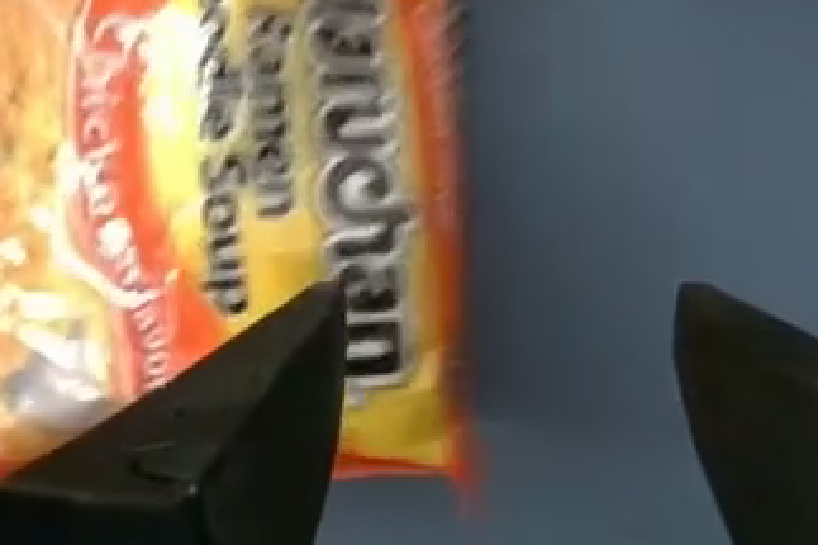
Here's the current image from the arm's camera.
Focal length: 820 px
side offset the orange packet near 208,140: left: 5.0 centimeters
